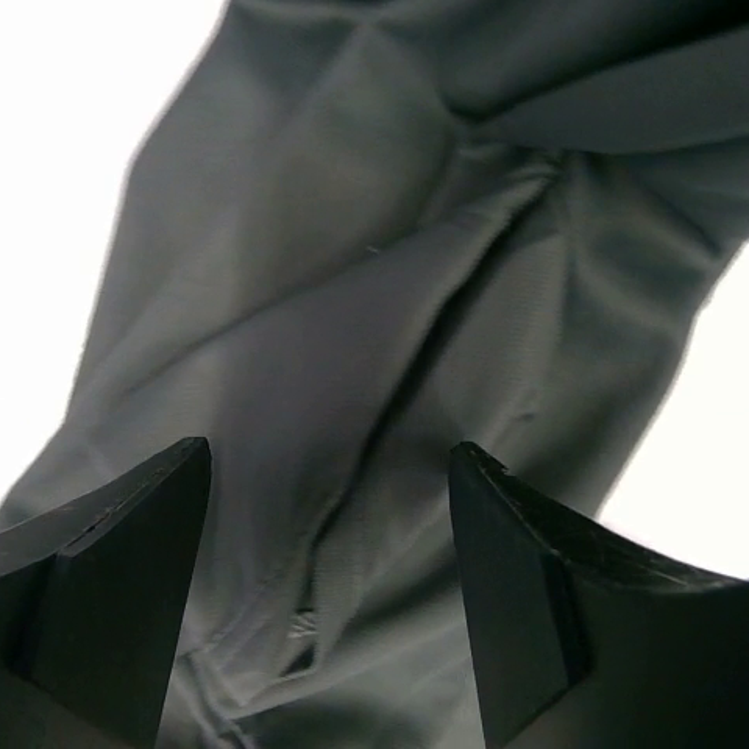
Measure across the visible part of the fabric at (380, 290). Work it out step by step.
Real size ≈ 16.0 cm
Edge pixels: (150, 135), (626, 456)
Size in pixels = √((626 − 150)² + (456 − 135)²) = 574 px
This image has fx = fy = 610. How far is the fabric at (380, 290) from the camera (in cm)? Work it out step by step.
Distance = focal length × real size / size in pixels = 610 × 16.0 / 574 = 17.0 cm
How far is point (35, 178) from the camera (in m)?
0.17
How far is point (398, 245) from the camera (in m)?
0.15
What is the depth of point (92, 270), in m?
0.18
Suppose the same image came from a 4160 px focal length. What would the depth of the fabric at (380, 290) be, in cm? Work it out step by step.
Distance = focal length × real size / size in pixels = 4160 × 16.0 / 574 = 116.0 cm
